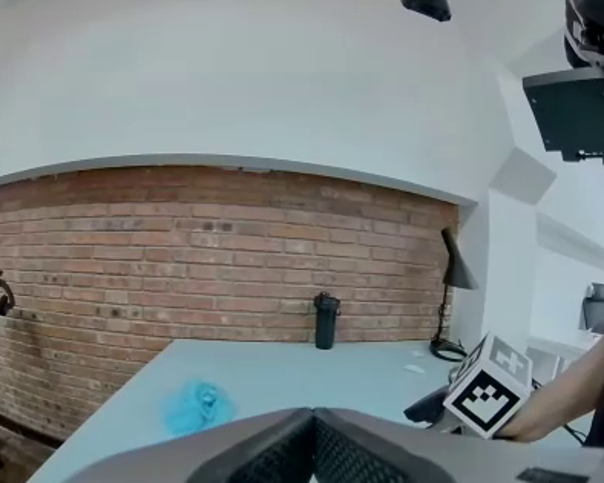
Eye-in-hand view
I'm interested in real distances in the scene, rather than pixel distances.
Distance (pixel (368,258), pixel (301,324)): 39.1 centimeters
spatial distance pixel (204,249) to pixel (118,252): 35.8 centimeters
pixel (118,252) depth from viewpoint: 78.9 centimeters
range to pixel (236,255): 86.2 centimeters
